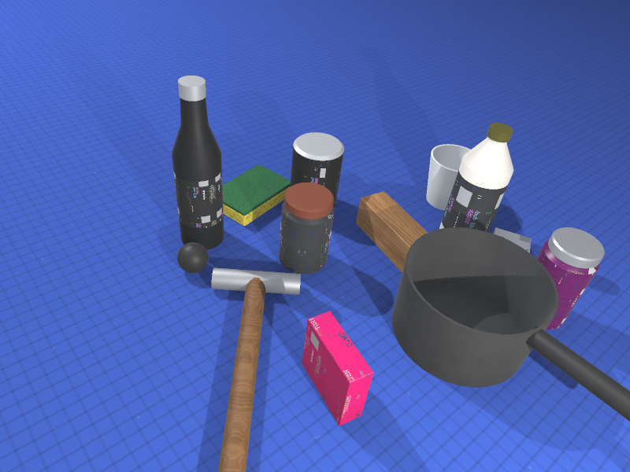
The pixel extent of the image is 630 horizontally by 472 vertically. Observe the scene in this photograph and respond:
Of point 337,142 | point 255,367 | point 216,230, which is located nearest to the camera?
point 255,367

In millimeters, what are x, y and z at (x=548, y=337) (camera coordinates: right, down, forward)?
(234, 102, 499)

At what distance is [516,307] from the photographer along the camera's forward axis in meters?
0.63

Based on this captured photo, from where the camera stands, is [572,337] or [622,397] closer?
[622,397]

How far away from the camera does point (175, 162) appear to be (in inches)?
23.88

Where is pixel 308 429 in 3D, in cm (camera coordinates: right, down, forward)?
(-0.7, 19.6, 50.5)

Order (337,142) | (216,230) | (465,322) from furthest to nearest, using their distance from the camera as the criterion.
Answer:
(337,142) → (216,230) → (465,322)

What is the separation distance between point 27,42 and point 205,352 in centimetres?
99.6

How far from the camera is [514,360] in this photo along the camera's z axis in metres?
0.54

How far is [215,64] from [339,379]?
90.9cm

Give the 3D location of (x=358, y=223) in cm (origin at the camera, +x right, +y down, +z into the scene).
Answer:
(6.6, -1.9, 75.7)

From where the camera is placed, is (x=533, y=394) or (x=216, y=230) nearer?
(x=533, y=394)

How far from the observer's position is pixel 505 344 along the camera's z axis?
0.51 meters

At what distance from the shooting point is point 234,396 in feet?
1.64

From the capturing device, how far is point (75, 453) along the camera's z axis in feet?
1.53

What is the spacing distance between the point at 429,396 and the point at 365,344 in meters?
0.09

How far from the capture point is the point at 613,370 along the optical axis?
0.60 m

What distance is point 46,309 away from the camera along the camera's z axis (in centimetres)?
58.8

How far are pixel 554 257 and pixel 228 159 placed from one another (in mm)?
538

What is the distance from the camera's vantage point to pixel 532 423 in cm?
53.4

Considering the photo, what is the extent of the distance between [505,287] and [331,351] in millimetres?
283

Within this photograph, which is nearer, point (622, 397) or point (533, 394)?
point (622, 397)

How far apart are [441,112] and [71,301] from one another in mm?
824
